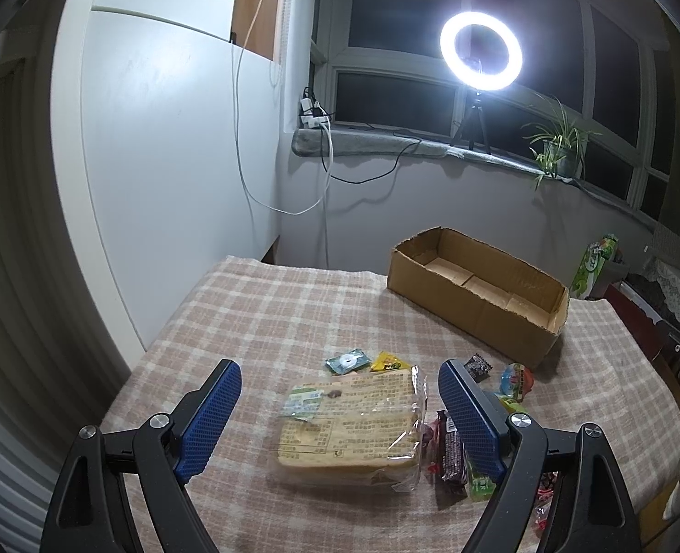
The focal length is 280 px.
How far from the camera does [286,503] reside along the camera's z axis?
161 millimetres

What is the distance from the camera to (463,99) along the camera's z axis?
119.3 cm

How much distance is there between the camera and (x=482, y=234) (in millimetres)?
800

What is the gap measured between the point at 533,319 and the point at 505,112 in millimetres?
1423

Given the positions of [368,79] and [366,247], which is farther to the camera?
[368,79]

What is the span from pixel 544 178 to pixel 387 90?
0.971 metres

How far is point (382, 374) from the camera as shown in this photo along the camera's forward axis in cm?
21.1

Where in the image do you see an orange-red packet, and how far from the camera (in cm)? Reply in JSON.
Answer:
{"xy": [517, 377], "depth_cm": 25.5}

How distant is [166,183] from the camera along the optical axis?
30.0 centimetres

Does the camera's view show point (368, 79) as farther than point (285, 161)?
Yes

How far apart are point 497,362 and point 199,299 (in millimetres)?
406

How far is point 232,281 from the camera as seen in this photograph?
0.407 m

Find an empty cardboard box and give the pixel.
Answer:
(478, 292)

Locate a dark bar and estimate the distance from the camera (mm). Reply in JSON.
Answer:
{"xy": [451, 454], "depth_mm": 180}

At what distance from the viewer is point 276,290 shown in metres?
0.400

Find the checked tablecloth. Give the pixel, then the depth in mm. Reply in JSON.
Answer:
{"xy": [262, 319], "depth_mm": 345}

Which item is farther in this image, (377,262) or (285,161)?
(377,262)

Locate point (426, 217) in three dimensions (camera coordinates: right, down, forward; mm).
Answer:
(255, -176, 799)

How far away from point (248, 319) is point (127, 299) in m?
0.156

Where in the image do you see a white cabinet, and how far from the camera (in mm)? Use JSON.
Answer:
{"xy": [161, 163], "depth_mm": 281}

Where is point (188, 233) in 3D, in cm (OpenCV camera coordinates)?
(-22.5, -6.5, 37.5)

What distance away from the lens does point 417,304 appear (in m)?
0.391
